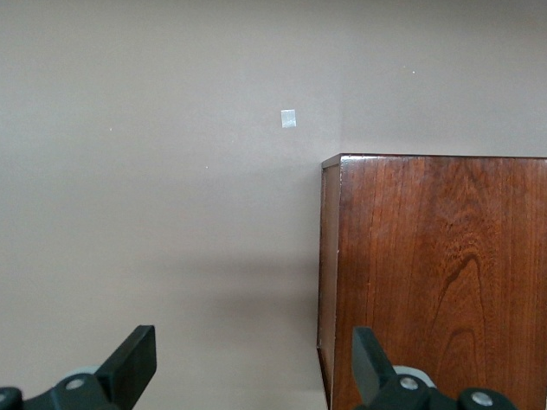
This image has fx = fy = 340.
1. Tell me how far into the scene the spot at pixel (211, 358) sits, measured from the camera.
I'd say 61.5 cm.
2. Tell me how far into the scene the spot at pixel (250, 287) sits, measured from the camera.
I'd say 60.4 cm.
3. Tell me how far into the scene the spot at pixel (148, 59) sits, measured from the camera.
I'd say 57.7 cm.
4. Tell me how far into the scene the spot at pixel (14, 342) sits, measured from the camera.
I'd say 62.2 cm.
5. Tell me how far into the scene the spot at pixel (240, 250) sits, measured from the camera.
I'd say 59.9 cm.
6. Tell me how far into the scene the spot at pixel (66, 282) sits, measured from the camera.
I'd say 61.1 cm.
